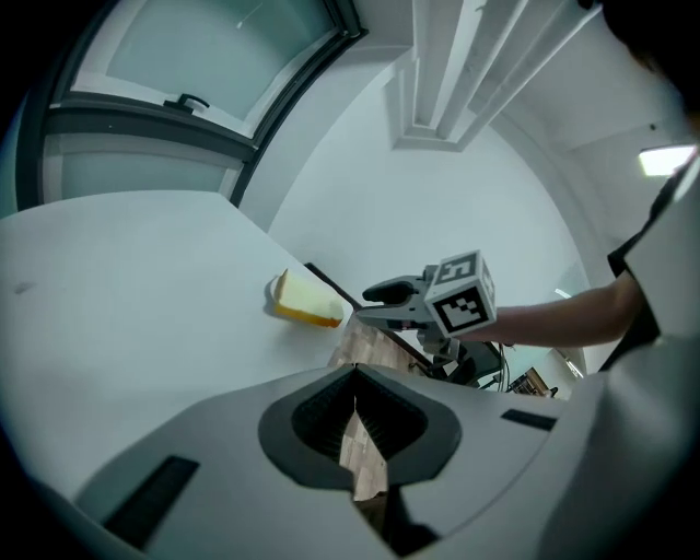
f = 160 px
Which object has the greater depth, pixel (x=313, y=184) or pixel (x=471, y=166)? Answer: pixel (x=471, y=166)
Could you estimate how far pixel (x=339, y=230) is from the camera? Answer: about 1697 mm
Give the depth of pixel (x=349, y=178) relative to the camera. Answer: about 1156 mm
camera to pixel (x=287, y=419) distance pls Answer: about 48 mm
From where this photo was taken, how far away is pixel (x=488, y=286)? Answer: about 151 mm
